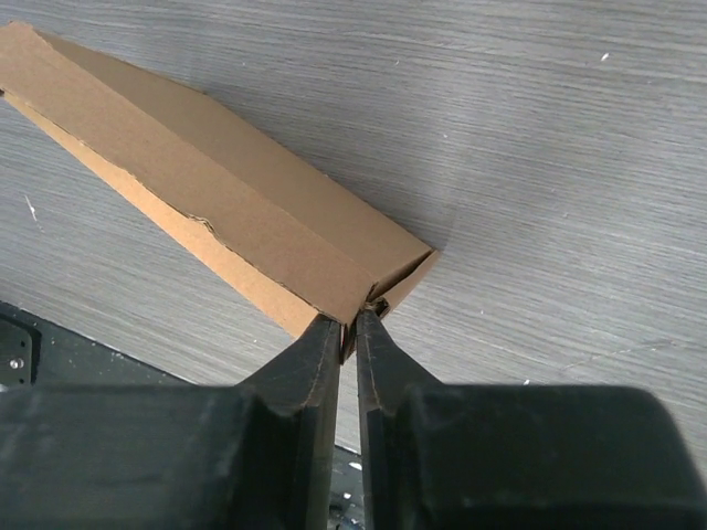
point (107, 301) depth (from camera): 369 mm
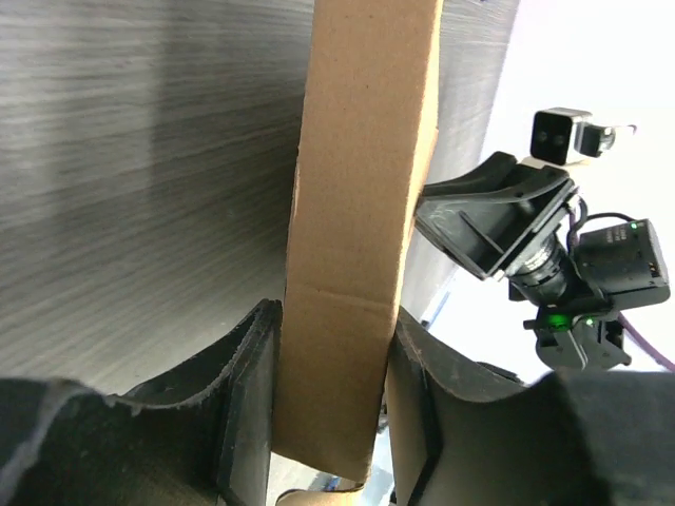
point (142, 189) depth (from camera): 127 mm
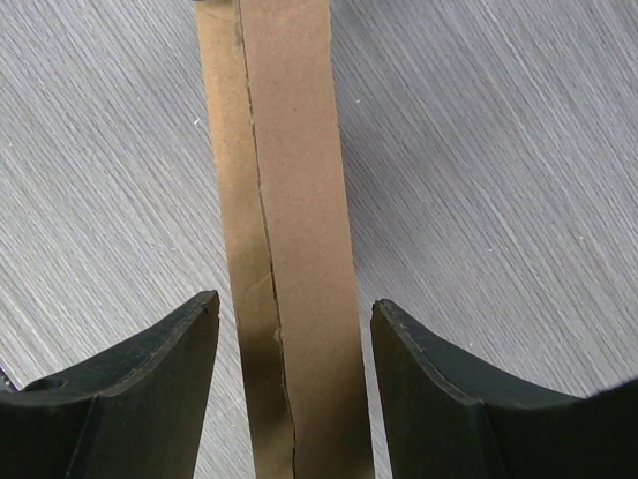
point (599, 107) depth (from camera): 240 mm
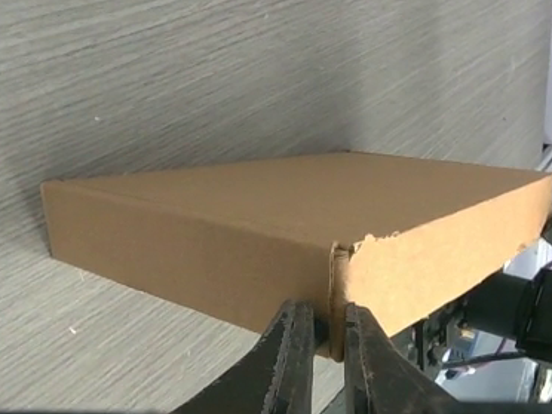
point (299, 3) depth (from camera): 312 mm
